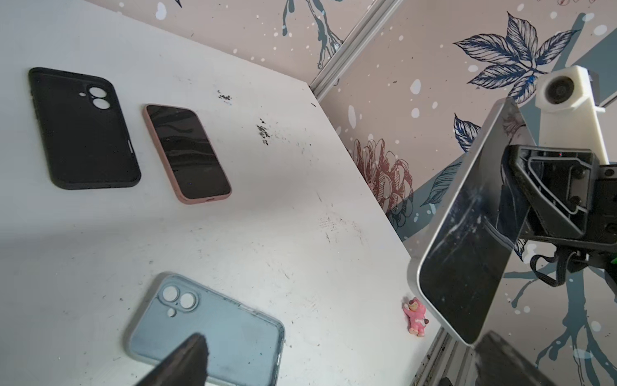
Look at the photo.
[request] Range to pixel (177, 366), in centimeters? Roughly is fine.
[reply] 8cm
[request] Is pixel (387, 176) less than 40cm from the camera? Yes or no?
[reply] no
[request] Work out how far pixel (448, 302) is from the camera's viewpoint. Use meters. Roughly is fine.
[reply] 0.15m
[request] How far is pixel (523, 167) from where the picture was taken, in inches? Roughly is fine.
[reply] 7in
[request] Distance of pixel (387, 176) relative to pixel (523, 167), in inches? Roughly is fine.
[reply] 23in
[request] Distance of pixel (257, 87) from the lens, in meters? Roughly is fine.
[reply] 0.64m
